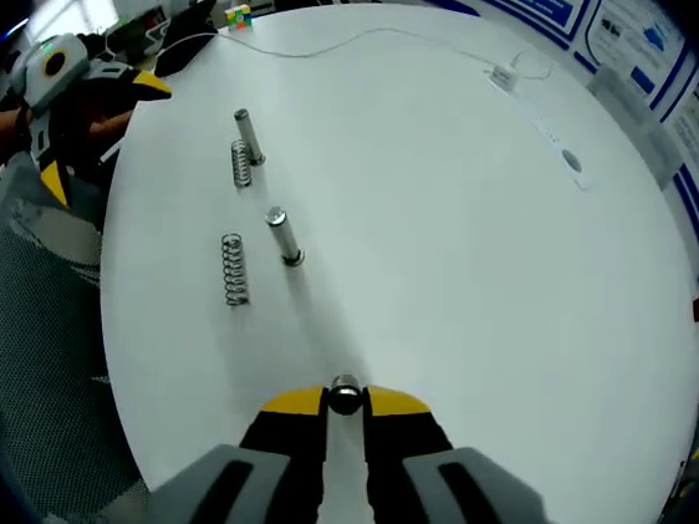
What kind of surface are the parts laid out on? A smooth white tabletop.
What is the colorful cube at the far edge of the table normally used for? Solving as a puzzle.
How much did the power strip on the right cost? The photo can't show its price.
Is the surface at (371, 57) less than 17 cm away from where the picture was taken? Return JSON. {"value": false}
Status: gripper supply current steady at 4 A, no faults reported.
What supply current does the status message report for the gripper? The status message reports a supply current of 4 A.
